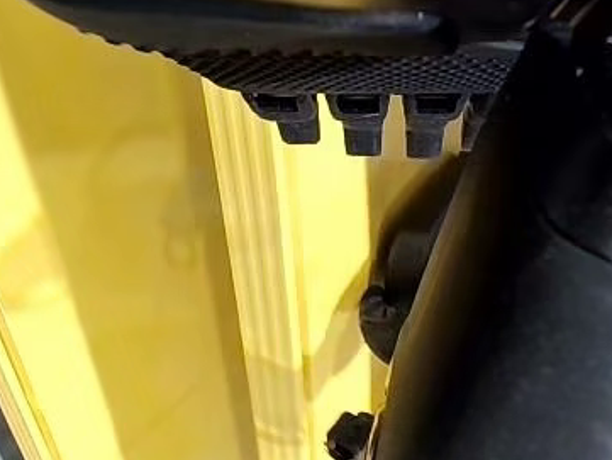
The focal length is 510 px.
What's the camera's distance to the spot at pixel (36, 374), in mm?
~635 millimeters.
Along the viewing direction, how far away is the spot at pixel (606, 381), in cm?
~6.3 centimeters.
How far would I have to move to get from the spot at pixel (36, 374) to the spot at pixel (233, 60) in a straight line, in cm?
~63.2 centimeters.
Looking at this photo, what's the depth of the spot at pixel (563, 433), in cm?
~6.9 centimeters.
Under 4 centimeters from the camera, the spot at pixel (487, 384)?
Nope.
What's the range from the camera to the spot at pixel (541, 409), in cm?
~6.9 centimeters.
